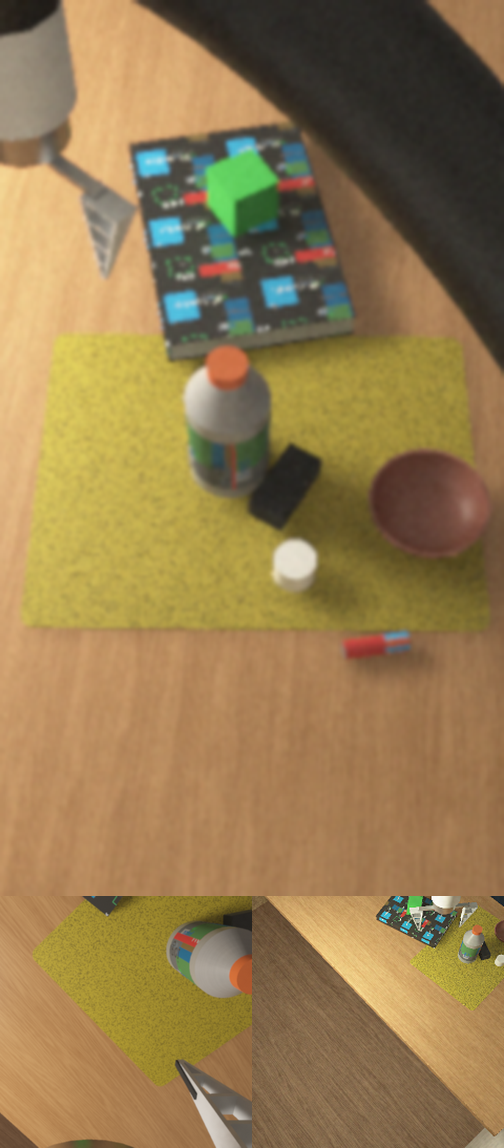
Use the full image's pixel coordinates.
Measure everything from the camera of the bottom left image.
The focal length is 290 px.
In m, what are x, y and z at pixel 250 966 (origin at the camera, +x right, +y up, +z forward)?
(0.096, 0.044, 0.238)

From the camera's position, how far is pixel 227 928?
0.898 ft

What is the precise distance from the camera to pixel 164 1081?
450mm

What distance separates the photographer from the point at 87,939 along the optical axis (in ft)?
1.152

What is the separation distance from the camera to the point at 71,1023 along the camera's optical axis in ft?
1.294

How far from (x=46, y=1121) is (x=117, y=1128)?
0.391 ft

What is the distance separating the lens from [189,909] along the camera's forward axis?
1.166 ft

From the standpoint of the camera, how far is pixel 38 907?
330mm

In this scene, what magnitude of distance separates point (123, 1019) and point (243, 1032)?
0.174 meters

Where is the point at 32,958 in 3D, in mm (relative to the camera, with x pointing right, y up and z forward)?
(-118, 81, 352)

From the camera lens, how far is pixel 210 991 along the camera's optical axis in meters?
0.285

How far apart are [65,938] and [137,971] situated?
10.1 cm

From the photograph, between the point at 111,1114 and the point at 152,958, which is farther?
the point at 111,1114

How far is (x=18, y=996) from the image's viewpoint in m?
0.369

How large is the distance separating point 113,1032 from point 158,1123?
0.185 metres
